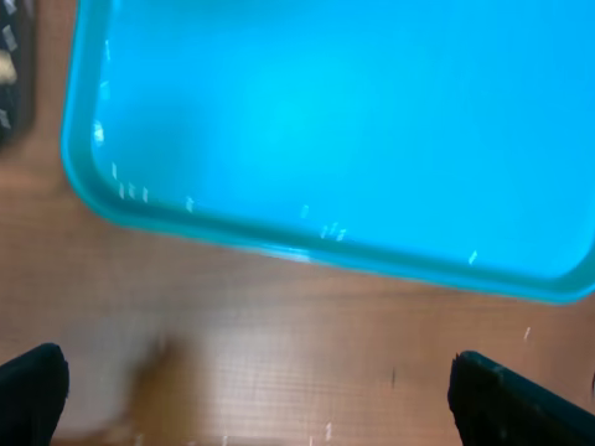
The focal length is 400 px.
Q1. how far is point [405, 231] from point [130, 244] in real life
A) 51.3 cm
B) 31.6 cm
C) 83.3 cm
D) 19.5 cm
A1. D)

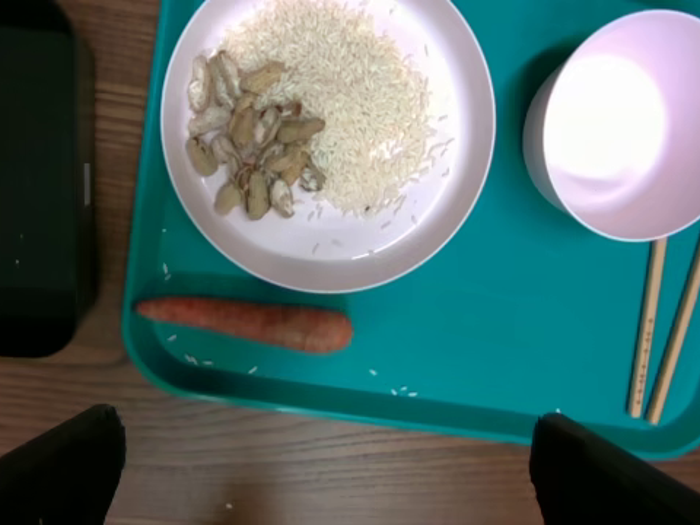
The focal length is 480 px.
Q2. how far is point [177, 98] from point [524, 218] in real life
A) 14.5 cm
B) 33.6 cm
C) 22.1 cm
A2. C)

